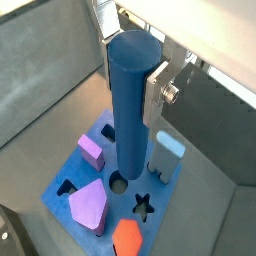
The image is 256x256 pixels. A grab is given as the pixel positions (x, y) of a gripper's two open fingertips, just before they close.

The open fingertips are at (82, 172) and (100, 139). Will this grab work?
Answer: Yes

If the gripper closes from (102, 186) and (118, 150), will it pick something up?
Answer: No

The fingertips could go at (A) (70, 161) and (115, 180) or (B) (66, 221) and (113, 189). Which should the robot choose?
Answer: B

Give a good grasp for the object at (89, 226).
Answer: [[72, 233], [112, 191]]

